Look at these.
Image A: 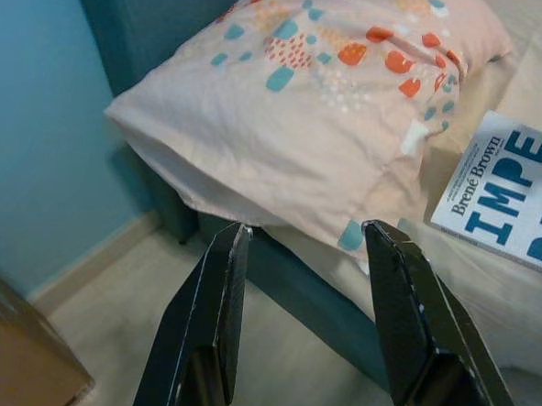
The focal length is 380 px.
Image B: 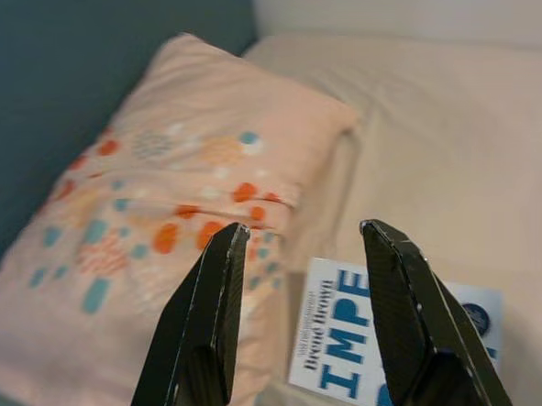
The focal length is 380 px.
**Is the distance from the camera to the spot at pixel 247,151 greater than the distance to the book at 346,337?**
Yep

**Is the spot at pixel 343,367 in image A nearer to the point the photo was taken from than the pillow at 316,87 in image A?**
Nope

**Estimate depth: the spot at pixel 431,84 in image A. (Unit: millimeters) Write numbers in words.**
Four hundred sixteen millimetres

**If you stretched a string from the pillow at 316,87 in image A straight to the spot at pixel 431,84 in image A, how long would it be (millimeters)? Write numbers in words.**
One hundred thirty-one millimetres

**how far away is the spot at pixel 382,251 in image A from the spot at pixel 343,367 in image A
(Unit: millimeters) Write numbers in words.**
Seven hundred seventy-one millimetres

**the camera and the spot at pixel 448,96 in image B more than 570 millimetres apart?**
Yep

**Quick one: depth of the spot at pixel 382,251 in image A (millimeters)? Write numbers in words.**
Ninety-seven millimetres

